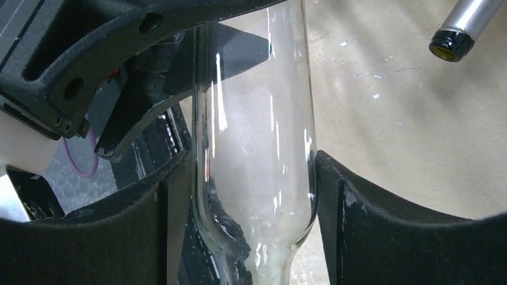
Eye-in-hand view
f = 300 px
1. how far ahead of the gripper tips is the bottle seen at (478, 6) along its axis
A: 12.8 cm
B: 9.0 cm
A
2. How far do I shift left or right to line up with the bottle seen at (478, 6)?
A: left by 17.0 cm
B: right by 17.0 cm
B
